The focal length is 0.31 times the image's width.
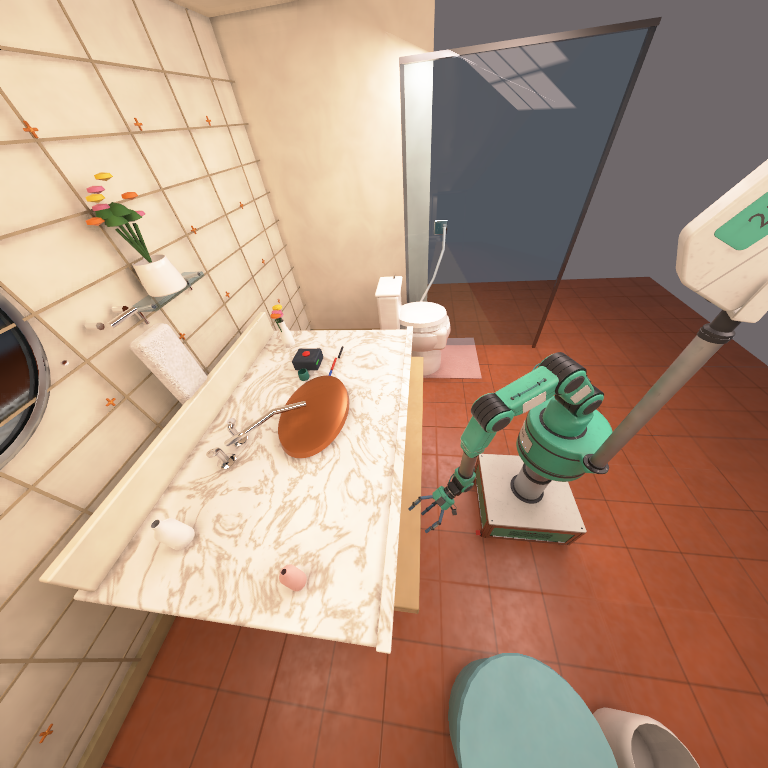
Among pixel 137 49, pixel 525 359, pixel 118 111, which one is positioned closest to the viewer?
pixel 118 111

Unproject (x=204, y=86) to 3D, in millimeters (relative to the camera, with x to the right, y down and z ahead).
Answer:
(-1255, -2079, 1893)

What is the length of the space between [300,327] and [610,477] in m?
3.42

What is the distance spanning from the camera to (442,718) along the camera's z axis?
1.33m

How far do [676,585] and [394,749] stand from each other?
1.79 meters

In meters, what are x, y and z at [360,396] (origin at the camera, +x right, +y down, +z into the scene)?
(-0.151, 0.080, 1.742)

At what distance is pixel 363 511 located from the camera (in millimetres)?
1231

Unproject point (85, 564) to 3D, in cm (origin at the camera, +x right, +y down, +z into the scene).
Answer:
(-117.2, 70.9, 106.4)

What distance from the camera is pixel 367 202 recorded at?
2.61 meters

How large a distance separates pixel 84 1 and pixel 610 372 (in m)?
4.38

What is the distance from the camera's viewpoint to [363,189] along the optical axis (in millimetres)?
2537

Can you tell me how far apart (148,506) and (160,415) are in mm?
548

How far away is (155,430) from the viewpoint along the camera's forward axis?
1590 mm

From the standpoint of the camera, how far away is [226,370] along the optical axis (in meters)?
1.81

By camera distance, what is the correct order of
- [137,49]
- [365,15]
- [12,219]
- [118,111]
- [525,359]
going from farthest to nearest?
[525,359], [365,15], [137,49], [118,111], [12,219]

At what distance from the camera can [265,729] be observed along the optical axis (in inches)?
53.33

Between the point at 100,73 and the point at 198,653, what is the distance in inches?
121.02

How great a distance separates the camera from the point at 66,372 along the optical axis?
1189 mm

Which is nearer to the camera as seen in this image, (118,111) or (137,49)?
(118,111)

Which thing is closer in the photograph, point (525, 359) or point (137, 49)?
point (137, 49)

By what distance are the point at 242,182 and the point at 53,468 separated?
2382 millimetres

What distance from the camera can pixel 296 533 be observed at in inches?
46.84
